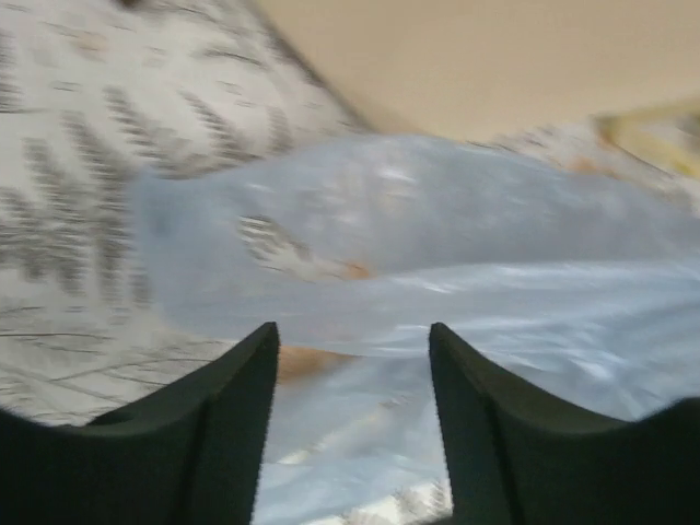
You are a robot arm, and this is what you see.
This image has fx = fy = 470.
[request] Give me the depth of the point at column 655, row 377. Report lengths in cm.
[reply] 26.8 centimetres
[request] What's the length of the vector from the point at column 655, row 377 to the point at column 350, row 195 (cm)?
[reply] 20.8 centimetres
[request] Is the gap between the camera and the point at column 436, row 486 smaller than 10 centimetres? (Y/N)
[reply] N
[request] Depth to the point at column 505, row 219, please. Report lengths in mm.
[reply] 272 millimetres
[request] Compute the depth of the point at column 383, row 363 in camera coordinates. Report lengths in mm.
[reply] 259 millimetres
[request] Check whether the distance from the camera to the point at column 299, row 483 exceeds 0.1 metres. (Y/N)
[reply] Y
